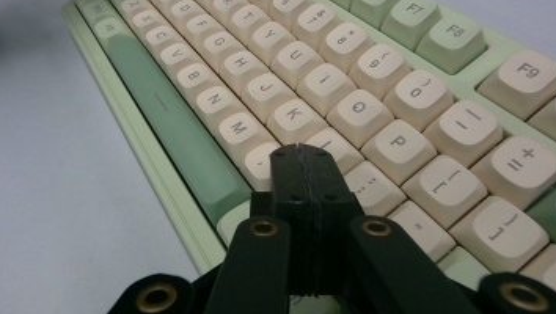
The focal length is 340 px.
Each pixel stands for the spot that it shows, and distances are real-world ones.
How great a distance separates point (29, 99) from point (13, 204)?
7.4 centimetres

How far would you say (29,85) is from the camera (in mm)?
208

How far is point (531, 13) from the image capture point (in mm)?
175

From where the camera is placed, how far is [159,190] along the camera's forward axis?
128mm

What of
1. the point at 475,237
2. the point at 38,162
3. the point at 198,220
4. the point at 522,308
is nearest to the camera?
the point at 522,308

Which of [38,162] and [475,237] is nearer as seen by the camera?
[475,237]

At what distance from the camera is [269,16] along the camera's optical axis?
163mm

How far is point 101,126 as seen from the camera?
180mm

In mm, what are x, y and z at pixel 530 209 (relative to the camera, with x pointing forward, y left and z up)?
(99, -72, -15)

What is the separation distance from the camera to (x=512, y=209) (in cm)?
9.5

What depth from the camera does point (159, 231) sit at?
0.142m

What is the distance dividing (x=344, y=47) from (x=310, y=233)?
88 millimetres

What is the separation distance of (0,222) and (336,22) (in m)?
0.180

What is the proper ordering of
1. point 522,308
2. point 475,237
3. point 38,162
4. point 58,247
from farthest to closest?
1. point 38,162
2. point 58,247
3. point 475,237
4. point 522,308

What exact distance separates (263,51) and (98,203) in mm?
102

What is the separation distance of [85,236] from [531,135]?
0.173 meters

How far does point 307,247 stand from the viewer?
0.238 feet

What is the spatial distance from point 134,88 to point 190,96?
3.0 centimetres

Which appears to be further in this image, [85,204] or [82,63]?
[82,63]

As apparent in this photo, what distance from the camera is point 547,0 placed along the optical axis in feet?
0.584

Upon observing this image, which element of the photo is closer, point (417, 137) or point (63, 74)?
point (417, 137)

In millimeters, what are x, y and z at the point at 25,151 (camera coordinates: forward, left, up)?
(179, 136, 3)

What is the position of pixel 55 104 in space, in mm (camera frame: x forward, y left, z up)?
(195, 131, 31)
